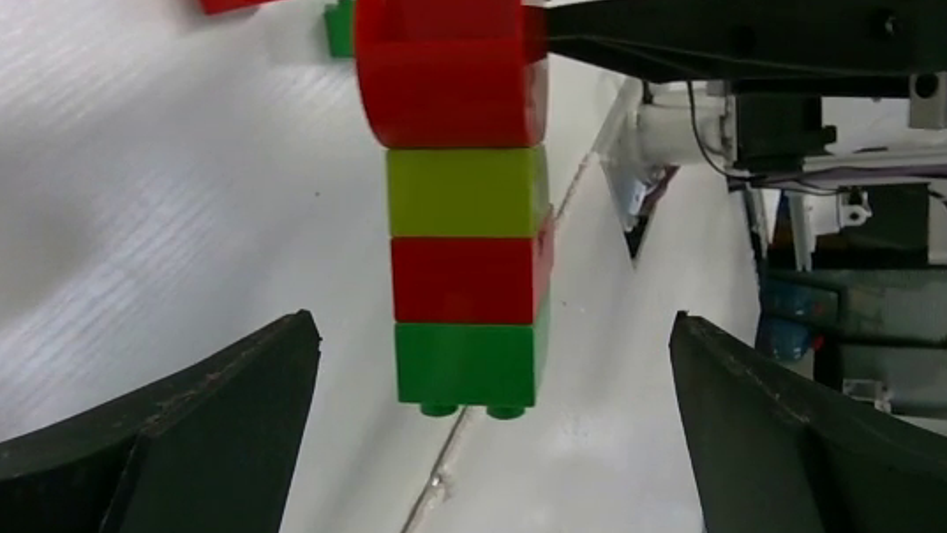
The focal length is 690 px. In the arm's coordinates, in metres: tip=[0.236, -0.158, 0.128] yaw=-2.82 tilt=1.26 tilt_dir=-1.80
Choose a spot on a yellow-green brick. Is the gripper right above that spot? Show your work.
Yellow-green brick: pixel (473, 191)
Going straight down, the gripper lands at: (474, 331)
Error right in the picture ≈ -0.005 m
Error up in the picture ≈ 0.030 m
Picture right, in the arm's axes = (cos(yaw), sin(yaw)) = (cos(-2.82), sin(-2.82)) = (-0.949, -0.316)
Picture up, in the arm's axes = (-sin(yaw), cos(yaw)) = (0.316, -0.949)
Move = error right × picture right + error up × picture up = -0.005 × (-0.949, -0.316) + 0.030 × (0.316, -0.949) = (0.014, -0.027) m
New position = tip + move = (0.236, -0.158) + (0.014, -0.027) = (0.250, -0.185) m
Distance to move = √(0.014² + (-0.027)²) = 0.030 m
Lined up (within 0.02 m)? 0.030 ≥ 0.02, so no
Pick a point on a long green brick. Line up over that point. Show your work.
Long green brick: pixel (454, 367)
Going straight down, the gripper lands at: (474, 331)
Error right in the picture ≈ 0.002 m
Error up in the picture ≈ -0.008 m
Picture right, in the arm's axes = (cos(yaw), sin(yaw)) = (cos(-2.82), sin(-2.82)) = (-0.949, -0.316)
Picture up, in the arm's axes = (-sin(yaw), cos(yaw)) = (0.316, -0.949)
Move = error right × picture right + error up × picture up = 0.002 × (-0.949, -0.316) + (-0.008) × (0.316, -0.949) = (-0.004, 0.007) m
New position = tip + move = (0.236, -0.158) + (-0.004, 0.007) = (0.232, -0.151) m
Distance to move = √((-0.004)² + 0.007²) = 0.008 m
Lined up to begin with (within 0.02 m)? 0.008 < 0.02, so yes
